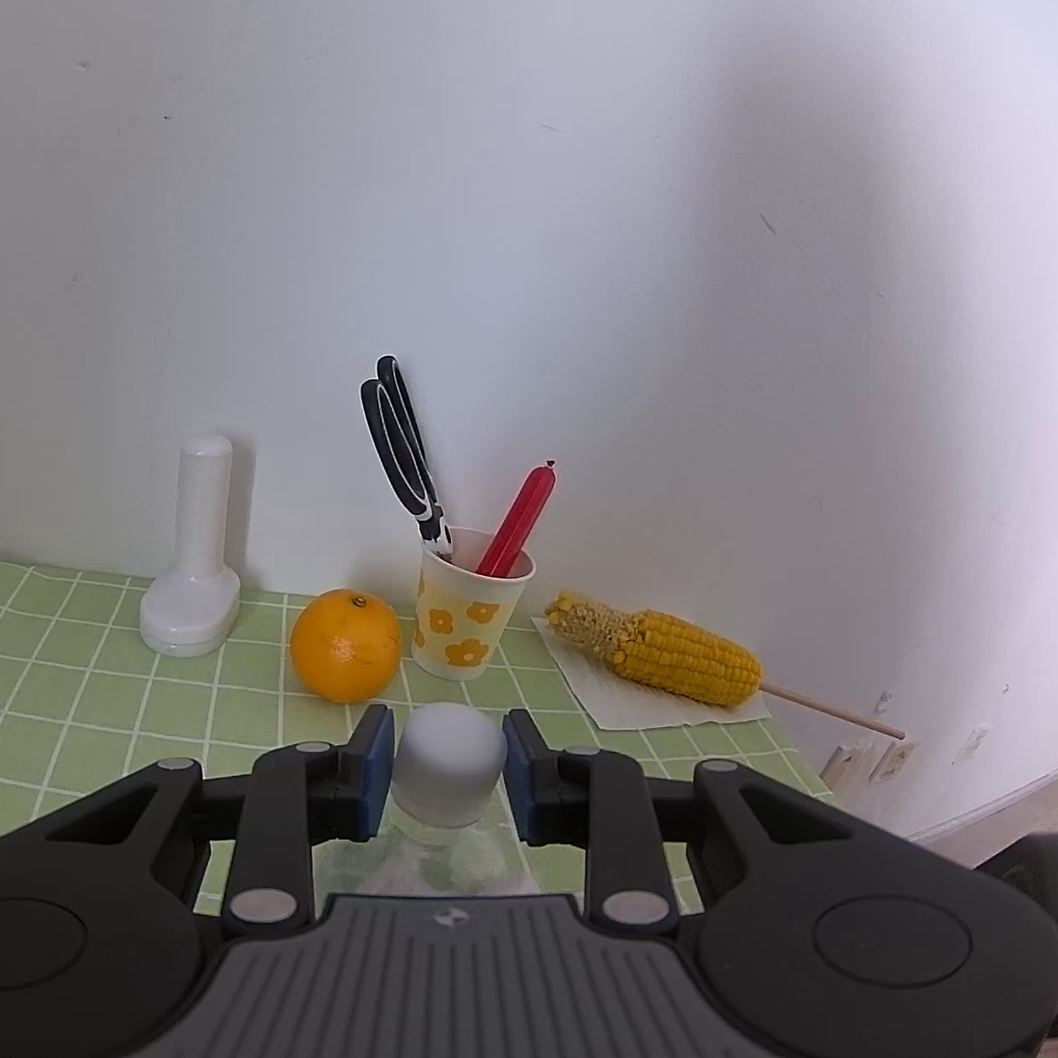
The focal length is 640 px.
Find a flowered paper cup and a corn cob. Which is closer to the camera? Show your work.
Flowered paper cup: at (466, 610), depth ≈ 36.4 cm
Corn cob: at (663, 652), depth ≈ 41.2 cm
Depths: 36.4 < 41.2
Answer: flowered paper cup
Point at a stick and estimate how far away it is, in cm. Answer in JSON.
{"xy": [785, 693], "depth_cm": 59.2}
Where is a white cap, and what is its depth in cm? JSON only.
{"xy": [452, 751], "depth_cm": 12.6}
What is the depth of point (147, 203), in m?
0.294
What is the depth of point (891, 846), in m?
0.062
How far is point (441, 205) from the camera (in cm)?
33.1
